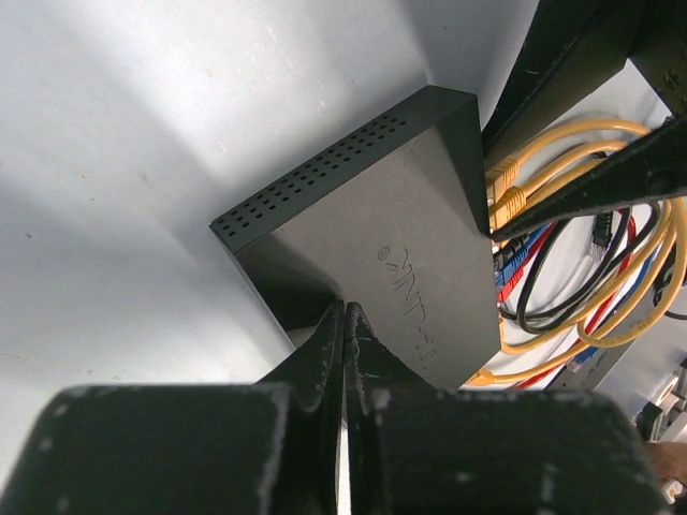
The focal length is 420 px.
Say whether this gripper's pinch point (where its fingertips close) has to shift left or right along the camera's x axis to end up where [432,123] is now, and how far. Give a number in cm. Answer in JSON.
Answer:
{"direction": "right", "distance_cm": 3.0}

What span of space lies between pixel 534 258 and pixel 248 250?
7.41 inches

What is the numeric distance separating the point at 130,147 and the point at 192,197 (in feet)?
0.074

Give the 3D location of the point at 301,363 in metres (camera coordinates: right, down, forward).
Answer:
(-0.010, 0.022, 0.092)

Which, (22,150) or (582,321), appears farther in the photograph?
(582,321)

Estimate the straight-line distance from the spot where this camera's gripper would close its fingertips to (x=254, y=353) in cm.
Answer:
4.7

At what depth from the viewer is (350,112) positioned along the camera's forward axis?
0.480 ft

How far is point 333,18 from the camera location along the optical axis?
0.128 m

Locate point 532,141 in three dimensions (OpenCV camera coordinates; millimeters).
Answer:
(93, -60, 209)

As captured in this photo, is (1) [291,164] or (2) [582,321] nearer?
(1) [291,164]

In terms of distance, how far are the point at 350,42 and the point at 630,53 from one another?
0.105 m

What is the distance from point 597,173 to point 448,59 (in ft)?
0.231

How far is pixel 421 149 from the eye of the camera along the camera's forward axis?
0.140 metres

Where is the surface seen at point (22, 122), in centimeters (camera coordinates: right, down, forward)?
(-7.7, -3.3, 9.8)

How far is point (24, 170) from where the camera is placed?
0.102 meters

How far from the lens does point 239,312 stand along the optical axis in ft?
0.520

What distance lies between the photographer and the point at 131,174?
4.57 inches

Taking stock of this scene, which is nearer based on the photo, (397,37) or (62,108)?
(62,108)

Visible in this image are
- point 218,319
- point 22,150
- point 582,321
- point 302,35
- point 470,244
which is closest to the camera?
point 22,150

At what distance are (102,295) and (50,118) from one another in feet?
0.170

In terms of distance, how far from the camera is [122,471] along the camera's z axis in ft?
0.098

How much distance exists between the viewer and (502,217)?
0.199 meters

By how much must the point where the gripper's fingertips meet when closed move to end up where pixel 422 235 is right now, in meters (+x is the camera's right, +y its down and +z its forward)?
(0.030, -0.027, 0.009)

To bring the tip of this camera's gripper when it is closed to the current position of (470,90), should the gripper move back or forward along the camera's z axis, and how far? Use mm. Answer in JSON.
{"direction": "forward", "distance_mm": 25}

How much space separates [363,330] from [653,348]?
64.8 cm

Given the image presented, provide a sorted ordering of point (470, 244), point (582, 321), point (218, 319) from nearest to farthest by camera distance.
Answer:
point (218, 319), point (470, 244), point (582, 321)

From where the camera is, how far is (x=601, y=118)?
0.242 m
